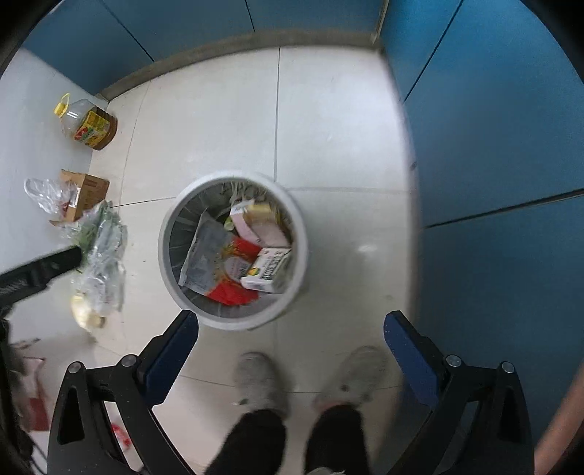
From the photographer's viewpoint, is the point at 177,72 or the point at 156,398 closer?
the point at 156,398

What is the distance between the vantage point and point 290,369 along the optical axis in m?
0.571

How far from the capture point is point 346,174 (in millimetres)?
565

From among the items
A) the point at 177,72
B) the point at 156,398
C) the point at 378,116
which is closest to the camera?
the point at 156,398

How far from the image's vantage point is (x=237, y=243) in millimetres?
435

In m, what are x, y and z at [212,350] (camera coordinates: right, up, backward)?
(-0.232, -0.305, -0.592)

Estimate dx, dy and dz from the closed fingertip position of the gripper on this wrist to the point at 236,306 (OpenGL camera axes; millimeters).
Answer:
(-96, -66, -249)

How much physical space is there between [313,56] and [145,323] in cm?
109.4

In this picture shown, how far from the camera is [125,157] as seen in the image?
2.102 ft

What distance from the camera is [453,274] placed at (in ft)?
1.025

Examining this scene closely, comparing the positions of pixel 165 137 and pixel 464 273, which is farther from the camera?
pixel 165 137

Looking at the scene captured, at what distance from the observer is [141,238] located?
622mm

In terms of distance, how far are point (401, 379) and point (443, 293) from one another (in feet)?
1.213

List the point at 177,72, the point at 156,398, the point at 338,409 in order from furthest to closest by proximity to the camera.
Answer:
the point at 177,72 → the point at 338,409 → the point at 156,398

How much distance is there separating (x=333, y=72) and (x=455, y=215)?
1.979 ft

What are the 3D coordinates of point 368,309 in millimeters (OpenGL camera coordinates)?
(205, -162, -554)

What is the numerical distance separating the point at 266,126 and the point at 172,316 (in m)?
0.638

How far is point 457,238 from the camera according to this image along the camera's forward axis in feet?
1.000

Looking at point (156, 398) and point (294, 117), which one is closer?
point (156, 398)

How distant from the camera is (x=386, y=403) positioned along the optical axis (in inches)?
21.13

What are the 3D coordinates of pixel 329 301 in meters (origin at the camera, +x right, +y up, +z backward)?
(0.099, -0.140, -0.564)

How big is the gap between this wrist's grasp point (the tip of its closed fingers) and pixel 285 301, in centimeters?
18.8

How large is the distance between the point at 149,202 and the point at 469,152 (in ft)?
2.725

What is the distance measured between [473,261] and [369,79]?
2.137 feet

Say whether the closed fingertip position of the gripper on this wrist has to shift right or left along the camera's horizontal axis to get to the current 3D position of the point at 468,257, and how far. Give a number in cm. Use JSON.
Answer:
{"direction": "right", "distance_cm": 27.7}

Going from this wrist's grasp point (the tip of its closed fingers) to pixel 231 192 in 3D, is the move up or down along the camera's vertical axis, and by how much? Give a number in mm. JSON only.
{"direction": "up", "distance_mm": 131}

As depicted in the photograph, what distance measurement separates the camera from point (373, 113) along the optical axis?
558 millimetres
